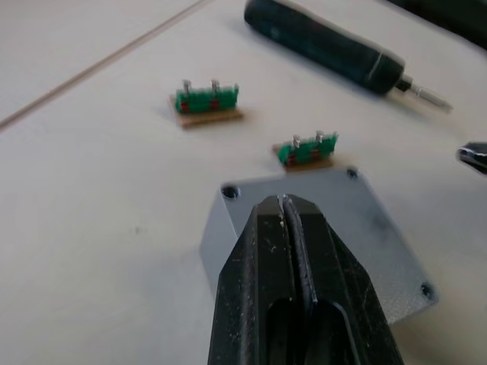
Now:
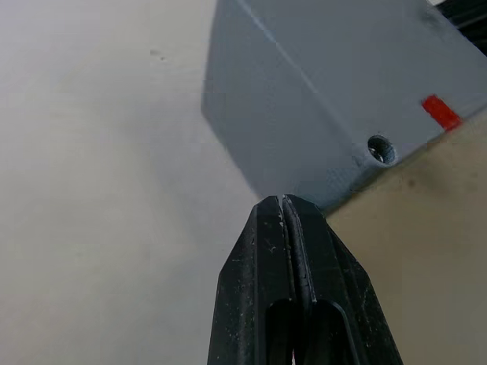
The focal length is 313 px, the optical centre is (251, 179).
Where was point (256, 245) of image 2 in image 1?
on the gripper
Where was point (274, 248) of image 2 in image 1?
on the gripper
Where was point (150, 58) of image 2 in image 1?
[130, 236]
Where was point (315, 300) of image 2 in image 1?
on the gripper
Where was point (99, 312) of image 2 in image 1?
out of view
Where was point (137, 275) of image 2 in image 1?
out of view
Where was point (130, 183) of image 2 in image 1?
out of view
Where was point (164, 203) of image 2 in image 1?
out of view
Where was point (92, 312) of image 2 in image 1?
out of view
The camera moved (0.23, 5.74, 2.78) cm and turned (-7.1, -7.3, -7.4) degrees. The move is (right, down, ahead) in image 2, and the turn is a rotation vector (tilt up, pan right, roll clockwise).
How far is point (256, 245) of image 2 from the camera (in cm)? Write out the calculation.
Same point in image 1: it moves with the camera, so can't triangulate
Depth ≈ 7.0 cm
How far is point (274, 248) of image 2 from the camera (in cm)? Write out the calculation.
Same point in image 1: it moves with the camera, so can't triangulate
Depth ≈ 7.0 cm
